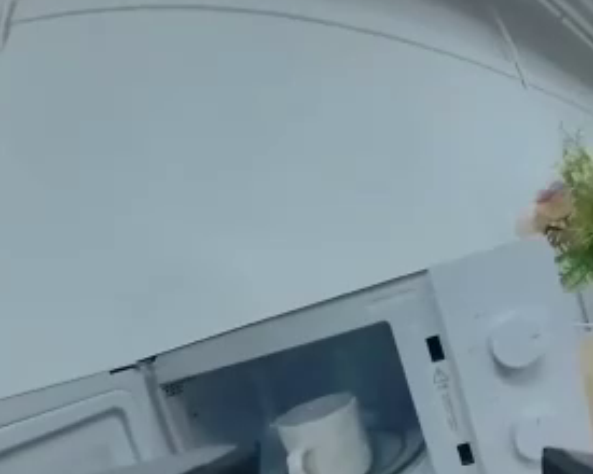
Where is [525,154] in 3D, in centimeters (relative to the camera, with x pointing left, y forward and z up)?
(-127.5, 157.5, 53.7)

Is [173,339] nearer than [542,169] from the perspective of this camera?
Yes

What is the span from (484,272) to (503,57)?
2.497 metres

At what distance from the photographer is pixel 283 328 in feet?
1.001

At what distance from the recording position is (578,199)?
189mm

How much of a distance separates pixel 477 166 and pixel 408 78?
1.730 ft

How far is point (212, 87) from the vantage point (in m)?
1.061

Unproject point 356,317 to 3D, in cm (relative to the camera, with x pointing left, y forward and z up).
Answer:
(-5.2, 27.9, -7.1)

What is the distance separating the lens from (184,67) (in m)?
1.055

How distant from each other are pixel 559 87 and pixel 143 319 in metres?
3.290

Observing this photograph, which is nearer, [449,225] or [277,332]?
[277,332]

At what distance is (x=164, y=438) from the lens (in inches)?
13.51

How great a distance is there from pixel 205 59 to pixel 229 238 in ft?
2.094

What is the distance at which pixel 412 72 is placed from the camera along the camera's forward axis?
56.78 inches

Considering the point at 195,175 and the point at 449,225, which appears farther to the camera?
the point at 449,225

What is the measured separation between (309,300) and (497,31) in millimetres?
2548

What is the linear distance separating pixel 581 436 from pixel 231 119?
1106 mm

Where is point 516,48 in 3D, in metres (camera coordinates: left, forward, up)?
(-1.581, 2.032, 1.568)

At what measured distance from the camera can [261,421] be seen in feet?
1.679

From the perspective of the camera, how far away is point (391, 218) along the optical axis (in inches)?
43.34

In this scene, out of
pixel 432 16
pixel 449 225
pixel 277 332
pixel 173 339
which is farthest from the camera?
pixel 432 16

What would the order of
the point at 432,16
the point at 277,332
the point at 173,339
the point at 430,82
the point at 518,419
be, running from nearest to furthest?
the point at 518,419
the point at 277,332
the point at 173,339
the point at 430,82
the point at 432,16

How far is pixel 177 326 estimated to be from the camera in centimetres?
79.3
